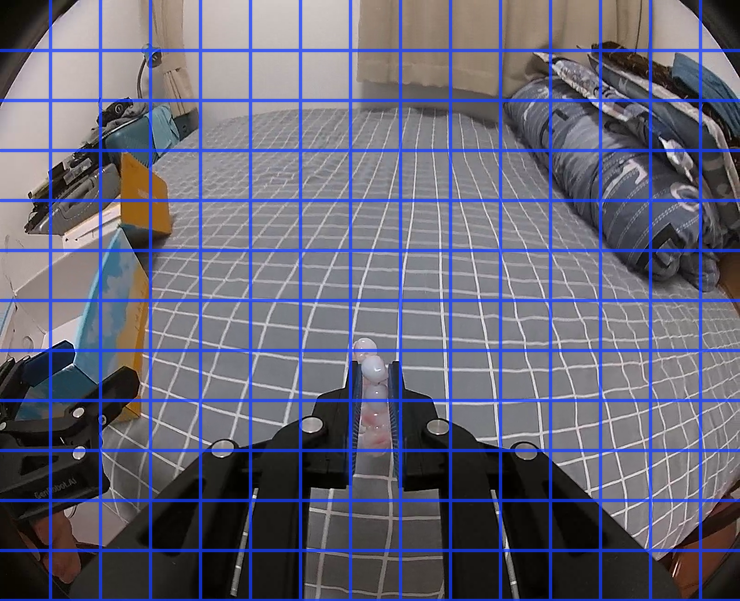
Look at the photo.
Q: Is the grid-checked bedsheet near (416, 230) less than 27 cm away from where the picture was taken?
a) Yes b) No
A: b
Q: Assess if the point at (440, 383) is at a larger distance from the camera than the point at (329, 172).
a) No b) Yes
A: a
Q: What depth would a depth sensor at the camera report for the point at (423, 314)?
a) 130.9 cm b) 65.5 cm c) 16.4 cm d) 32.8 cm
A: d
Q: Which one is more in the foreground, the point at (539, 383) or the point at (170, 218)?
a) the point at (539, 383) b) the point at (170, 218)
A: a
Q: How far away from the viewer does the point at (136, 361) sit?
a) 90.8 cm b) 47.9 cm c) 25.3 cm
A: c
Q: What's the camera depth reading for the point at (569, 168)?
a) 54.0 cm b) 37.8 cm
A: a
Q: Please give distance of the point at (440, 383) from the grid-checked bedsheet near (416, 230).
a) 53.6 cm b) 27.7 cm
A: b
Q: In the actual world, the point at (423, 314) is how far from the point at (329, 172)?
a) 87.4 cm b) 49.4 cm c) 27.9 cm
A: b
